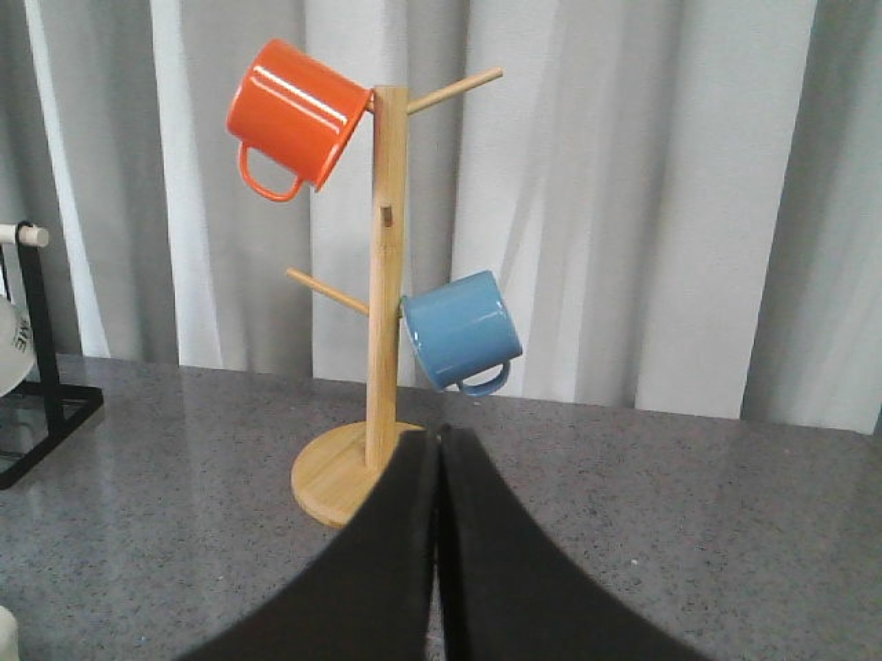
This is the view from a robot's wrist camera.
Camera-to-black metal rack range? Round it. About 60 centimeters.
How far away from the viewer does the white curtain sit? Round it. Depth: 58 centimeters.
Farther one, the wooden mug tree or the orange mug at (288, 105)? The wooden mug tree is further away.
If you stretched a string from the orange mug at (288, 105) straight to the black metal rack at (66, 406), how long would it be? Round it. It's about 36 centimeters.
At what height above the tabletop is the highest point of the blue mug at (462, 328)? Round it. It reaches 16 centimeters.
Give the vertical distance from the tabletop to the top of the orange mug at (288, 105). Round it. It reaches 30 centimeters.
